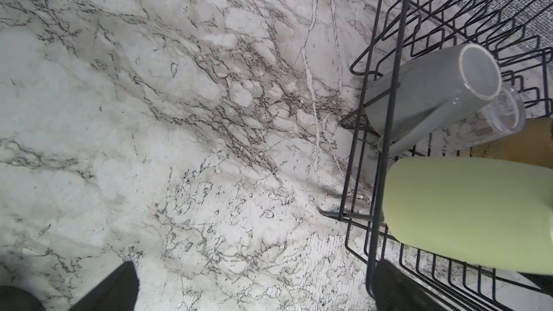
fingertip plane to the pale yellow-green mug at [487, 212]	2.4 inches.
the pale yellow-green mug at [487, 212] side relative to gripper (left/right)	Right.
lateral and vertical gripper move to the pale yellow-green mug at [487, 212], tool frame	6.4 inches to the right, 1.1 inches down.
